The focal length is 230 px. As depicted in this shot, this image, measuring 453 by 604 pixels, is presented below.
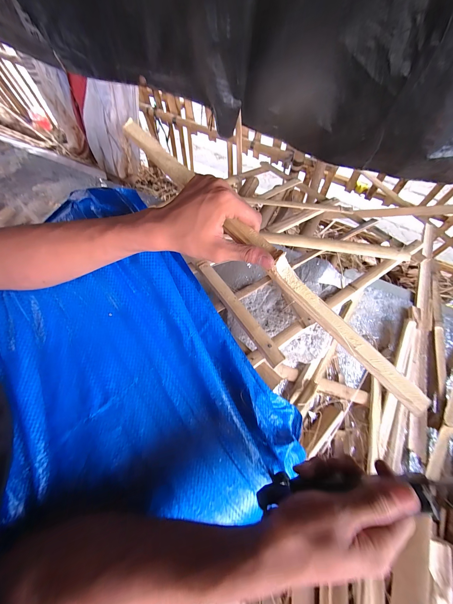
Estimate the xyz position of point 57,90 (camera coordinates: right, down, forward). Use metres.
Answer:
(-0.755, -0.945, 1.025)

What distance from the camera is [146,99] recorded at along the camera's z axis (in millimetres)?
1066

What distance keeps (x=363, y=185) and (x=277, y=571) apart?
1.21 meters

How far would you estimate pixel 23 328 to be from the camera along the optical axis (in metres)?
0.32

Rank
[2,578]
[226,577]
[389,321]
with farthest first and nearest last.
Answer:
[389,321] → [2,578] → [226,577]

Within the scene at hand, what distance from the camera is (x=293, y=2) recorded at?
50.6cm

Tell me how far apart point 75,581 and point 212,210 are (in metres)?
0.37

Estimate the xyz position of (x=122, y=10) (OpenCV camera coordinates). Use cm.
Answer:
(-32.5, -91.1, 71.5)

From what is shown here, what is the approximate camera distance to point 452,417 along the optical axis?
1.563 ft

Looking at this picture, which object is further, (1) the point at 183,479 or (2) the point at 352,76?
(2) the point at 352,76

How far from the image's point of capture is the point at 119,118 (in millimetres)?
1034

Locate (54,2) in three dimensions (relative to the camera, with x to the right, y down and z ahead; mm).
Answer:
(-487, -846, 647)

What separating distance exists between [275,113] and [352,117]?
0.23 m

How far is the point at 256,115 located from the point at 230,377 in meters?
0.81

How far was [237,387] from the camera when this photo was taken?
1.050 ft

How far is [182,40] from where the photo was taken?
68.5 centimetres

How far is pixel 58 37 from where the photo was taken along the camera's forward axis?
0.77 meters

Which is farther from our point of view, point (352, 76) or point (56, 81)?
point (56, 81)

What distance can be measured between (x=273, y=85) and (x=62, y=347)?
0.84 meters

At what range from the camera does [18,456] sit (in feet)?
0.95

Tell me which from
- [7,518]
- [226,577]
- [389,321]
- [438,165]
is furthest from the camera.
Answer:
[438,165]

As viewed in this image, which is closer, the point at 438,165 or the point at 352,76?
the point at 352,76

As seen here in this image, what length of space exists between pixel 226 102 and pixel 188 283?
2.324 feet
